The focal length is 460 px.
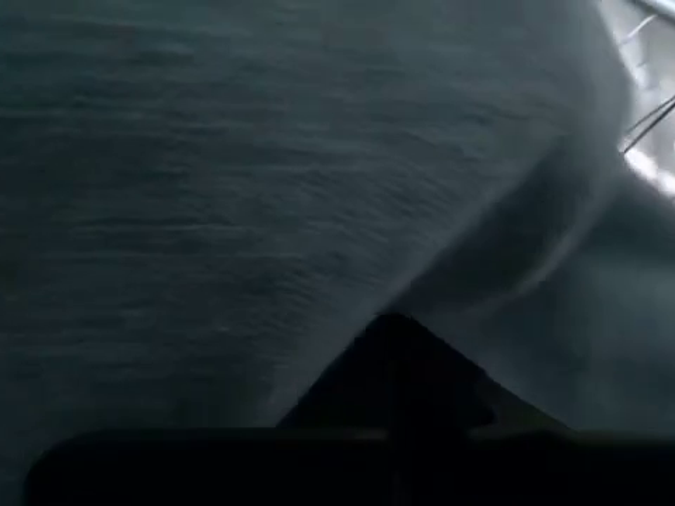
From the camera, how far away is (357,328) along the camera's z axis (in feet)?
0.29

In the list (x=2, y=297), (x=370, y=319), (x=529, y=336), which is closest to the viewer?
(x=2, y=297)

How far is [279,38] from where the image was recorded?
0.254 feet

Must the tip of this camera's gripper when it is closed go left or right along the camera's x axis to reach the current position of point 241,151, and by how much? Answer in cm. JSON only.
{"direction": "left", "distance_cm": 2.9}

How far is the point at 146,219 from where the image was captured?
7.4 cm

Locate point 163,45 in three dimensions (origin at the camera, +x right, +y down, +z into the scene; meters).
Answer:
(-0.028, -0.033, 0.073)

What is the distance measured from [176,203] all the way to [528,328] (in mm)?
98

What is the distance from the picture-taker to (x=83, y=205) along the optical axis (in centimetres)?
7.1

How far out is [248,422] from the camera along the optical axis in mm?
78

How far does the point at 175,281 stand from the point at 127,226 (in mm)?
11

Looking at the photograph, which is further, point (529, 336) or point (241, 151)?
point (529, 336)

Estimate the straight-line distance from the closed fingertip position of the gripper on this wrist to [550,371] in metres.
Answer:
0.05

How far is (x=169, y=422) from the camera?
0.241 ft

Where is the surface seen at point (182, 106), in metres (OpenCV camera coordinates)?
(-0.025, -0.024, 0.075)

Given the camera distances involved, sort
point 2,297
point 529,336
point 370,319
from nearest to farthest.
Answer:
point 2,297 < point 370,319 < point 529,336

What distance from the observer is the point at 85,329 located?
7.0 cm

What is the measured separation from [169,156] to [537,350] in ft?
0.34

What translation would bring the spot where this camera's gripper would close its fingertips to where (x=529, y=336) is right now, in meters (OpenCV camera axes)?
(0.040, 0.004, 0.016)

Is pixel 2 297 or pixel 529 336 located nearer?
pixel 2 297

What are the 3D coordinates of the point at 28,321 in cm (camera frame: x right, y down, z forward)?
(-4.6, 1.0, 6.8)

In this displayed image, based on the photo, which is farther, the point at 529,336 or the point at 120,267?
the point at 529,336

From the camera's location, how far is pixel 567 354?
0.12 metres

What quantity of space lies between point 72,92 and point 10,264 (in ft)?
0.09

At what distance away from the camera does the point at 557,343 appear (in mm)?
124
